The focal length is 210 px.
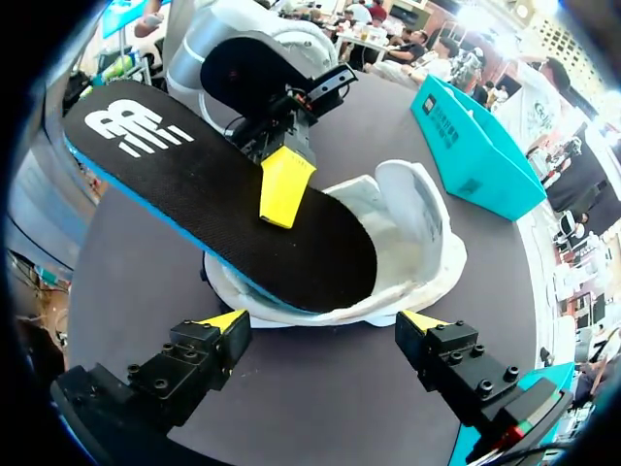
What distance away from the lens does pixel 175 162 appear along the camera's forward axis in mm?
66

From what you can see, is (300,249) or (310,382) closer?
(300,249)

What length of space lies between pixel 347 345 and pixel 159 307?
217 millimetres

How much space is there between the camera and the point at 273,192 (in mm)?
100

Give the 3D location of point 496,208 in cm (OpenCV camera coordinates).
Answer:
(40.3, -7.2, 35.1)

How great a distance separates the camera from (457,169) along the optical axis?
311 mm

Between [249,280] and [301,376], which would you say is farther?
[301,376]

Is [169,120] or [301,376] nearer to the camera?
[169,120]

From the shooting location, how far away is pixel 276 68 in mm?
108

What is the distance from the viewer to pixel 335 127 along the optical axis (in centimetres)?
35.2

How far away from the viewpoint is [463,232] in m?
0.308

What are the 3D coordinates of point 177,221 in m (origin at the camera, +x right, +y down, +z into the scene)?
(-0.056, -0.006, 0.062)

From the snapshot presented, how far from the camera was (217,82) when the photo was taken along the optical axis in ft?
0.346

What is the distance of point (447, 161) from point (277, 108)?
0.365 m

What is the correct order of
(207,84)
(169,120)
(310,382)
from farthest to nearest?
(310,382) > (207,84) > (169,120)

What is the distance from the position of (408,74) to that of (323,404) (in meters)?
2.386

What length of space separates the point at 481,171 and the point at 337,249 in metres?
0.333

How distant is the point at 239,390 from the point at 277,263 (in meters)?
0.165

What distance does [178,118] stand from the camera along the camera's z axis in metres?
0.069

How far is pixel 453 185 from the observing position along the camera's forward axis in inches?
13.01

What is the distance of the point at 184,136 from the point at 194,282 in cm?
17.1

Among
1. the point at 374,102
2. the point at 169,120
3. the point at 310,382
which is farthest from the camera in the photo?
the point at 374,102

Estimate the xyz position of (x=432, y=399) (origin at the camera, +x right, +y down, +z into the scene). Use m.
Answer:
(0.141, 0.211, 0.177)
